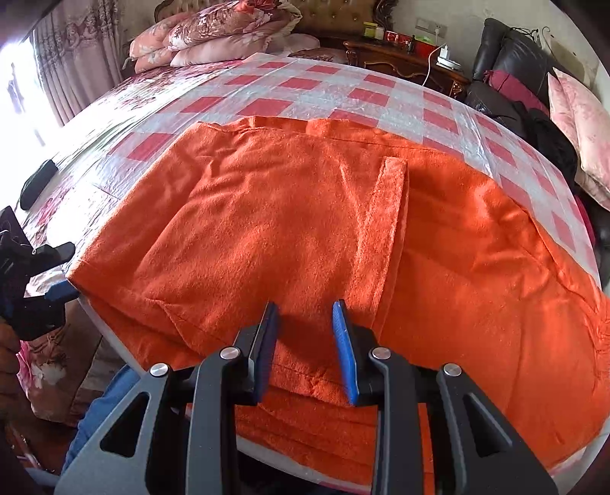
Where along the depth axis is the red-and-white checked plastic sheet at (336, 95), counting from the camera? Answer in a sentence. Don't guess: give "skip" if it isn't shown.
Its depth is about 27.9 centimetres.

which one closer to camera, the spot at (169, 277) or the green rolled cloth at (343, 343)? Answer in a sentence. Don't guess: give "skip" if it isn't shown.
skip

